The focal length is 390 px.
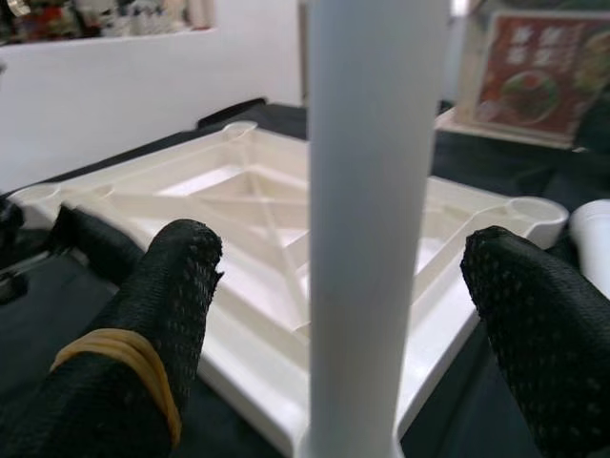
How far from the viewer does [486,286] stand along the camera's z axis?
8.9 centimetres

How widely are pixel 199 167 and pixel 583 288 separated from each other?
534mm

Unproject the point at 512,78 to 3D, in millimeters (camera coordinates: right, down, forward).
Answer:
(377, -267, 725)

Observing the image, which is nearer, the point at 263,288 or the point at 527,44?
the point at 263,288

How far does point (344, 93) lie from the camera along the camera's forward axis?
9.1cm

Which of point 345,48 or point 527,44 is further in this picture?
point 527,44

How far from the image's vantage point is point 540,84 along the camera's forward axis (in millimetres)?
702

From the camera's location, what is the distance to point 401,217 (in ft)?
0.347

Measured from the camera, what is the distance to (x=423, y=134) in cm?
9.9

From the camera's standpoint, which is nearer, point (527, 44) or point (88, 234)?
point (88, 234)

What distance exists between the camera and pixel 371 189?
0.325ft

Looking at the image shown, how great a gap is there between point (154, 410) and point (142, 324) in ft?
0.043

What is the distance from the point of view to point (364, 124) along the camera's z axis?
0.302ft

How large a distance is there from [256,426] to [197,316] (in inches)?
7.91

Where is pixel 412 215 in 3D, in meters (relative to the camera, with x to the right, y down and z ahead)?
(0.029, -0.002, 0.108)

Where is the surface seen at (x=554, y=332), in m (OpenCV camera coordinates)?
(0.042, 0.019, 0.067)

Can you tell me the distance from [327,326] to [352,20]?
0.282 feet

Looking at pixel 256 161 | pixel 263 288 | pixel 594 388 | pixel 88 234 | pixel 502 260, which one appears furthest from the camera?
pixel 256 161

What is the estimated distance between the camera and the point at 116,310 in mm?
65

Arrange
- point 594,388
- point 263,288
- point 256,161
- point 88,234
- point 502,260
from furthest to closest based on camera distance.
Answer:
point 256,161 > point 263,288 > point 88,234 > point 502,260 > point 594,388

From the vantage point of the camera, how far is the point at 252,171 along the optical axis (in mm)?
540

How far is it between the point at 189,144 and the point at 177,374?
1.790 ft

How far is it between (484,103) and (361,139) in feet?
2.557
